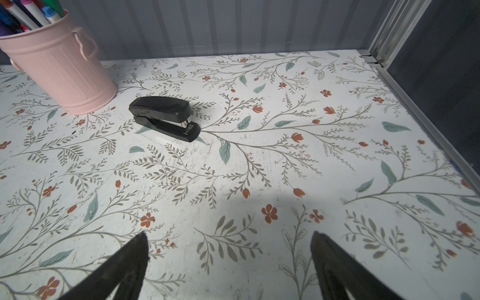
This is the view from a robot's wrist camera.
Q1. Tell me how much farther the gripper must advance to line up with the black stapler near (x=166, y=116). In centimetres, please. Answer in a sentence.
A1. Along where the gripper points, the separation between its tips and the black stapler near (x=166, y=116) is 15.4 cm.

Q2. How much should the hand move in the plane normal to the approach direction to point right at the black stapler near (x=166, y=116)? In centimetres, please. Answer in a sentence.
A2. The alignment correction needed for the black stapler near (x=166, y=116) in the end effector's frame is 9.0 cm to the left and 2.1 cm up.

